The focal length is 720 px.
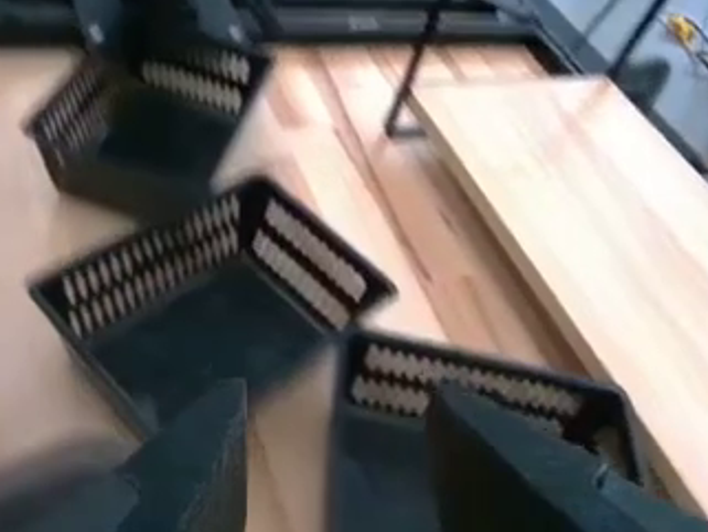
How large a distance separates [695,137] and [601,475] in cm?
260.1

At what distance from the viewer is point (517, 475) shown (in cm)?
7.7

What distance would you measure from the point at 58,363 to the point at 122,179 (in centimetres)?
11.5

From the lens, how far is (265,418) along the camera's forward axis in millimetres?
378

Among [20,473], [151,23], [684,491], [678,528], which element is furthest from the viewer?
[151,23]

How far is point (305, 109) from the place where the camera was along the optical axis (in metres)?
0.565

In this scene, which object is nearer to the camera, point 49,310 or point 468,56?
point 49,310

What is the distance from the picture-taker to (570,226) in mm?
490

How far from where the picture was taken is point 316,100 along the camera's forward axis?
57.8cm

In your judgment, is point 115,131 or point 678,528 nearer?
point 678,528

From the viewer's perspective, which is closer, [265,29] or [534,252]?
[534,252]

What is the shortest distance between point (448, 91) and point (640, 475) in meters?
0.314

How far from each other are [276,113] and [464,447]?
1.598ft

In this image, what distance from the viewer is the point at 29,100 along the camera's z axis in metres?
0.485

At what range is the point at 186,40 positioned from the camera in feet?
1.744

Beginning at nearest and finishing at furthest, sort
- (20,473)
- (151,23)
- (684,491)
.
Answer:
(20,473), (684,491), (151,23)

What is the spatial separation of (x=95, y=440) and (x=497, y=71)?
1.615 ft

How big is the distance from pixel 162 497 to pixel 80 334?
1.072 feet

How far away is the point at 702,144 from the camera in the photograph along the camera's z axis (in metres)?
2.403

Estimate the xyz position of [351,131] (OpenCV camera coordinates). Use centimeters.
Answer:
(-0.4, -10.5, 56.5)

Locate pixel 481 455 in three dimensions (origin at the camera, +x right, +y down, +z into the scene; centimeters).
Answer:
(1.5, 2.2, 8.5)

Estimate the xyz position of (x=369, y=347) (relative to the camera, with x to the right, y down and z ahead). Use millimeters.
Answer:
(6, 41, 365)

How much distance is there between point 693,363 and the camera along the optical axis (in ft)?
1.440
